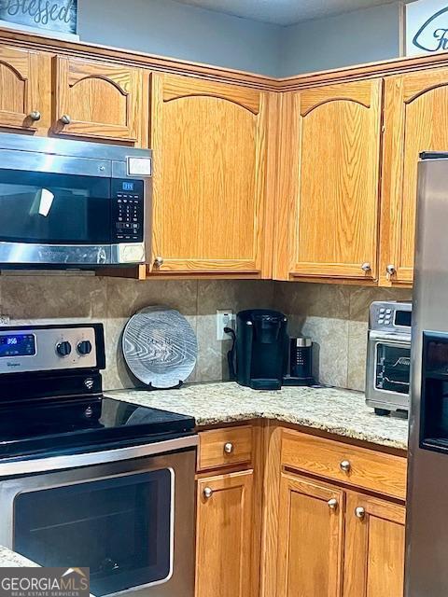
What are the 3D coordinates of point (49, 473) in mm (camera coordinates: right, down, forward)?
(-502, 504, 2562)

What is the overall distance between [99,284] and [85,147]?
63 centimetres

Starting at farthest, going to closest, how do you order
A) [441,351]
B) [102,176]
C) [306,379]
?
1. [306,379]
2. [102,176]
3. [441,351]

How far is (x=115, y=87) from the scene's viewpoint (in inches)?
120

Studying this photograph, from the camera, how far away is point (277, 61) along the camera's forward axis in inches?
154

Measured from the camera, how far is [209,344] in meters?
3.68

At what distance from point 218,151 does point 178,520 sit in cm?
136

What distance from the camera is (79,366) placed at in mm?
3188

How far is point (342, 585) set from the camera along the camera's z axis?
2.94 metres

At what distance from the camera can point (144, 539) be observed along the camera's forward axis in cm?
282

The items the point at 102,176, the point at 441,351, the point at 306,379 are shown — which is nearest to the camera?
the point at 441,351

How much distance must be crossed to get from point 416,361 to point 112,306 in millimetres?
1300

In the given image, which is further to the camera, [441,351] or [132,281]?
[132,281]

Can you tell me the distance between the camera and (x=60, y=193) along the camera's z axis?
9.49 feet

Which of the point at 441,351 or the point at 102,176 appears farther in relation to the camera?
the point at 102,176

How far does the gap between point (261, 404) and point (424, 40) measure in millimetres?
1408

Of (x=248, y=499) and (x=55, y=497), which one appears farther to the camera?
(x=248, y=499)

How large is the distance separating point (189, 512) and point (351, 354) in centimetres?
103

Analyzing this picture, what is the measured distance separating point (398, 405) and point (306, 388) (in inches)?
24.1

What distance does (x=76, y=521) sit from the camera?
8.76 feet

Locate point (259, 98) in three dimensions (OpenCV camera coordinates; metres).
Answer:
(0.14, -0.77, 3.43)

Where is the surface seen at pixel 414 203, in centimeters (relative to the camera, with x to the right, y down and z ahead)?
(65, -32, 305)

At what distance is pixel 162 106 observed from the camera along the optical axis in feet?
10.4
